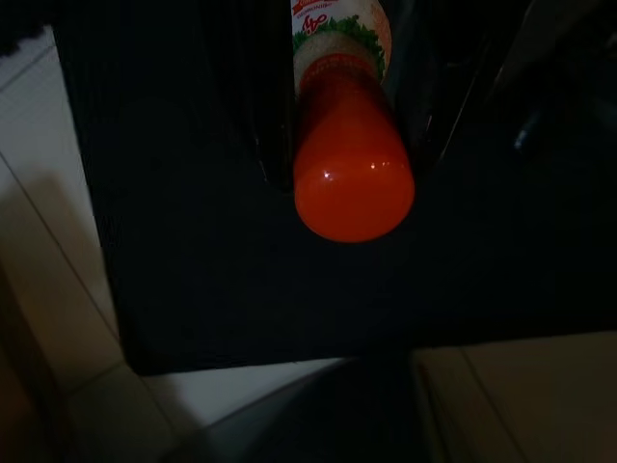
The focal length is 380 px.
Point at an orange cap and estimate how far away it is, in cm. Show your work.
Position in the image: (352, 173)
Opposite edges: (297, 154), (406, 154)
Apparent span = 406 − 297 = 109 px
Actual span ≈ 2.1 cm
Distance from the camera = focal length × actual span ÷ apparent span = 380 × 2.1 ÷ 109 = 7.3 cm
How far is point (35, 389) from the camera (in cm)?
76.5
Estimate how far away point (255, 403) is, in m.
0.752
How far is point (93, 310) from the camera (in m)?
0.783
